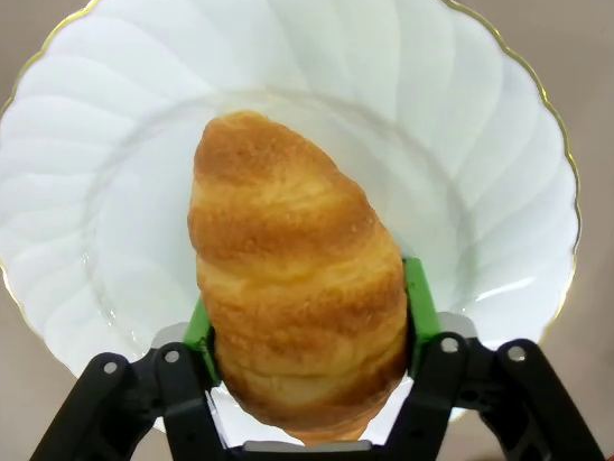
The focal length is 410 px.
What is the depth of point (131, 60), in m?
0.097
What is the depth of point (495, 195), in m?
0.113
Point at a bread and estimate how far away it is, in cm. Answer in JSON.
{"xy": [292, 282], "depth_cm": 9.4}
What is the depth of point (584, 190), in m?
0.123
